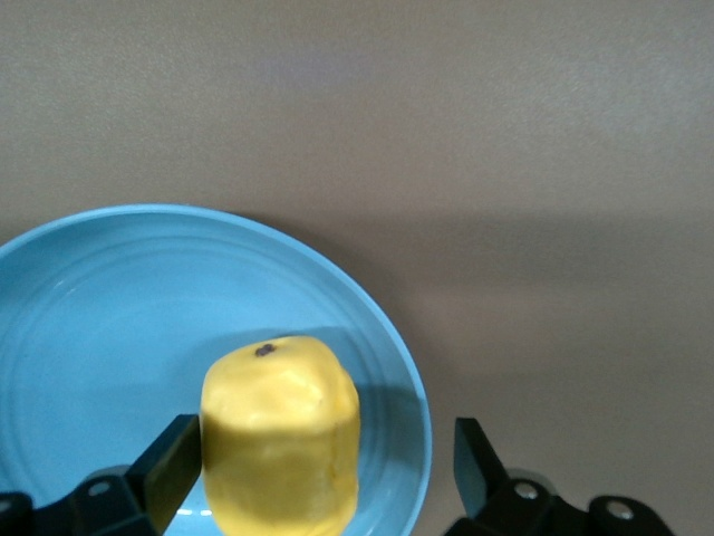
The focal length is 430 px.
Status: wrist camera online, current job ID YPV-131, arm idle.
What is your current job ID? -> YPV-131
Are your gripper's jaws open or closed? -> Your gripper's jaws are open.
How far is the spot at (282, 446) from where the picture was taken? -> 14.1 centimeters
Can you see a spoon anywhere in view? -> No, there's no spoon.
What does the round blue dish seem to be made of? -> Probably plastic
